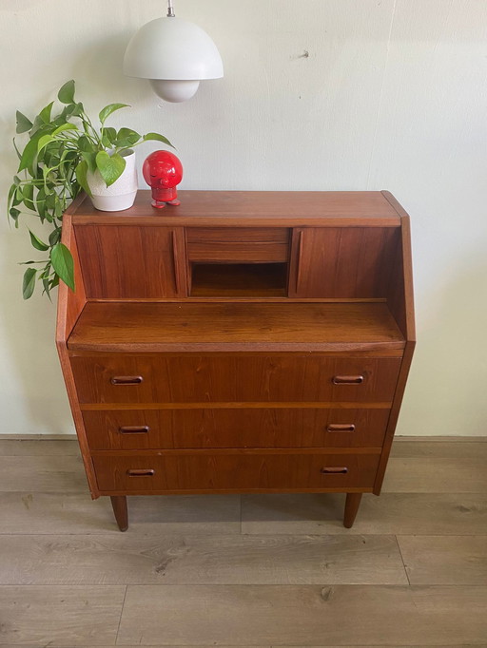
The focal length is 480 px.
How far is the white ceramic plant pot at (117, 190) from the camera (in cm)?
127.2
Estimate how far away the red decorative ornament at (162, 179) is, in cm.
130.2
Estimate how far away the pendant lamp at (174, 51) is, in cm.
117.0
